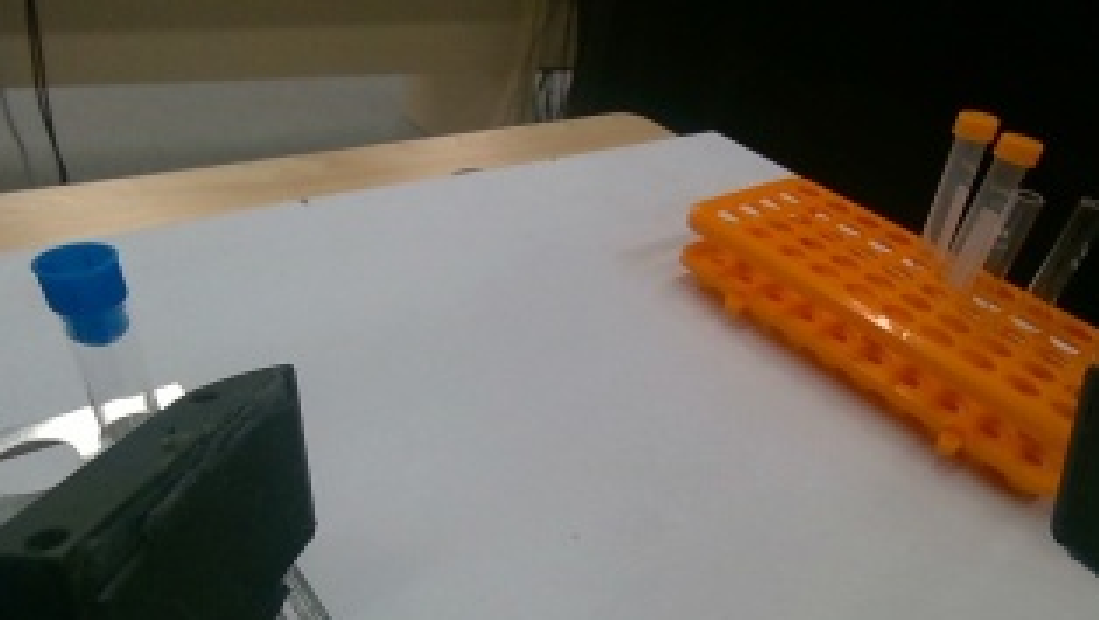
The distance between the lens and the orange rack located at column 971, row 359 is 37.0 cm.
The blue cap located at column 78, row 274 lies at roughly 16.0 cm from the camera.
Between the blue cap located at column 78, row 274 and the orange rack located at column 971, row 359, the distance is 36.0 cm.
